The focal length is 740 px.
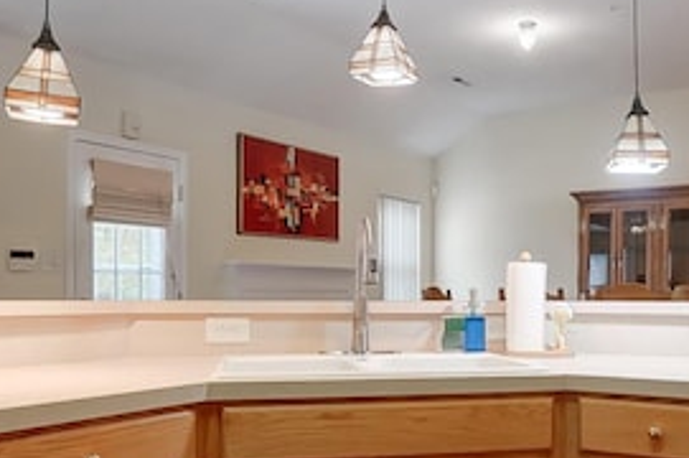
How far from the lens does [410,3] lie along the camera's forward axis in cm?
449

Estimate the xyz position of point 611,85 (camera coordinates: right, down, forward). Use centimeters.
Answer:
(220, -116, 592)

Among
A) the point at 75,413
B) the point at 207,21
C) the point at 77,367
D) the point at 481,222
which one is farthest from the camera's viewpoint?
the point at 481,222

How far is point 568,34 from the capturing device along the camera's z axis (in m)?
4.86

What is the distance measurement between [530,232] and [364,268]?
4.71 meters

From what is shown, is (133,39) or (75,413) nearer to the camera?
(75,413)

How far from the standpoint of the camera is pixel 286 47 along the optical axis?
16.9ft

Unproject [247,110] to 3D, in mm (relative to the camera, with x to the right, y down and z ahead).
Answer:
(-669, -845, 5696)

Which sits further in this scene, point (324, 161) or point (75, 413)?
point (324, 161)

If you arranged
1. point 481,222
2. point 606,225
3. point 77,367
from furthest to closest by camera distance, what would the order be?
1. point 481,222
2. point 606,225
3. point 77,367

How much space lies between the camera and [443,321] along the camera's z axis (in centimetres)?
220

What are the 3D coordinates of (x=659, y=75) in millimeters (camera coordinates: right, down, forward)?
(2453, -1185, 5564)

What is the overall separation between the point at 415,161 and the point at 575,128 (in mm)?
1572

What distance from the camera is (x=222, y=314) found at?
6.95 ft

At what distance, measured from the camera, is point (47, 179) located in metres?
4.66

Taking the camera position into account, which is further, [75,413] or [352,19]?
[352,19]

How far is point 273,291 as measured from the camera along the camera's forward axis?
18.9 ft

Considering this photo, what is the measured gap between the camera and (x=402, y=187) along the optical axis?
703cm

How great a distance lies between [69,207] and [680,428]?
404cm

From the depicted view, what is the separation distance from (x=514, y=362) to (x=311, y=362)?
0.54m

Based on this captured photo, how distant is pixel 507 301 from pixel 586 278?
394 cm

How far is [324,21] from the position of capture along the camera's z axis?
489cm

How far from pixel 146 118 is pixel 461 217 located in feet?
10.5
